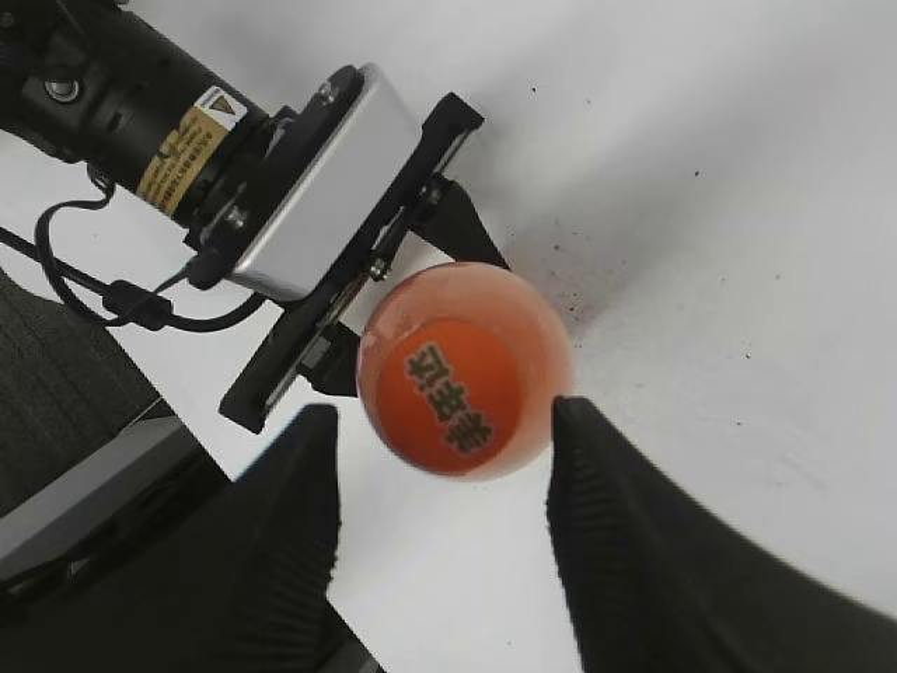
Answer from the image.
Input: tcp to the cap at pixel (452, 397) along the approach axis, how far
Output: 1.3 cm
